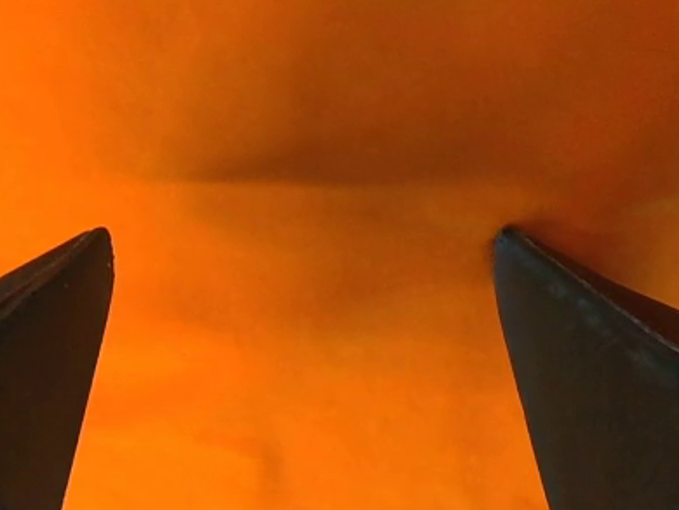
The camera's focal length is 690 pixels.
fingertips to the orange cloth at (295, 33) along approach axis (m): 0.025
